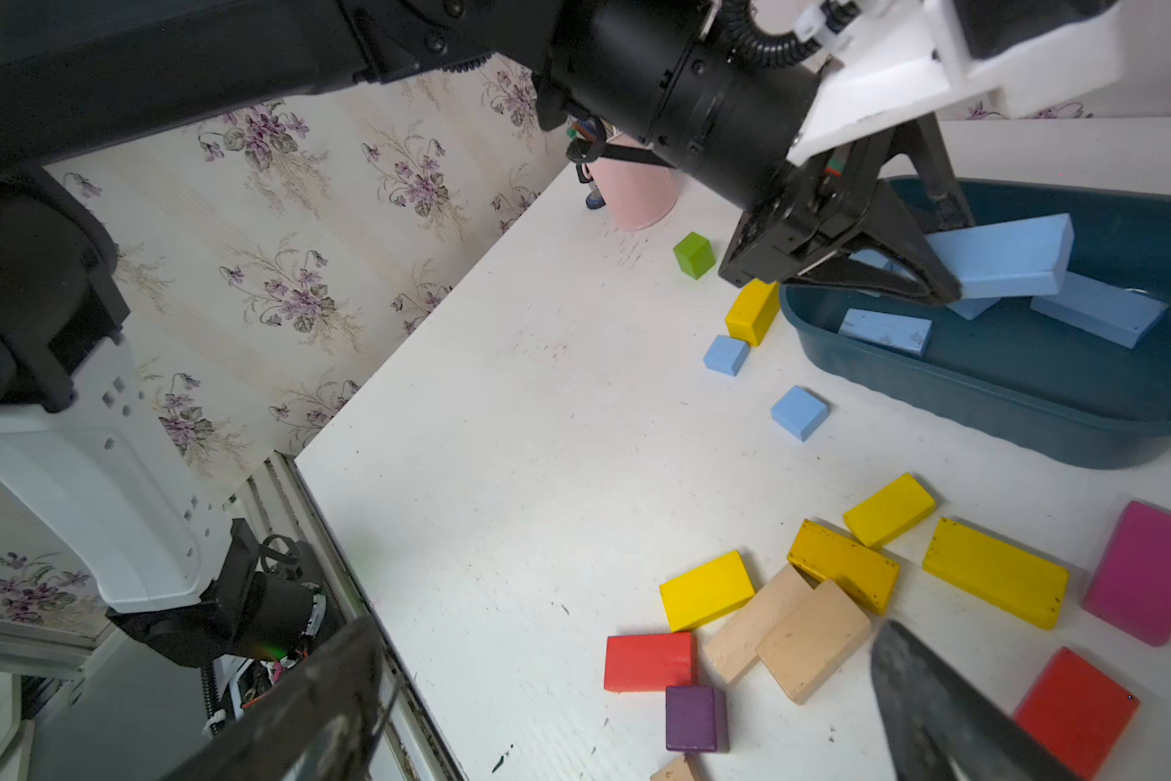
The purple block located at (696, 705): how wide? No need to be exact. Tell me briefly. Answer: The true width of the purple block located at (696, 705) is 3 cm.
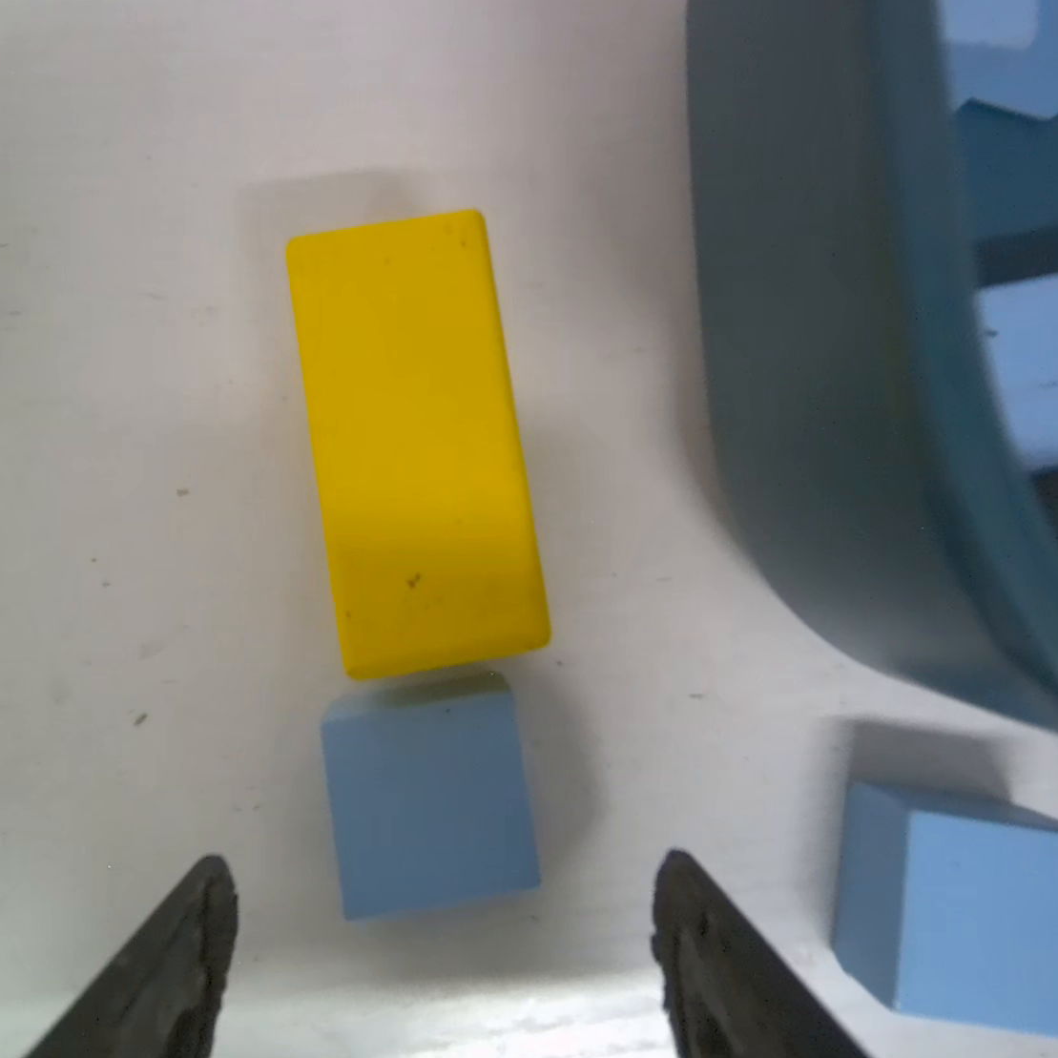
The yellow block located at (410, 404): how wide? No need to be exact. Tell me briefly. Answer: The true width of the yellow block located at (410, 404) is 3 cm.
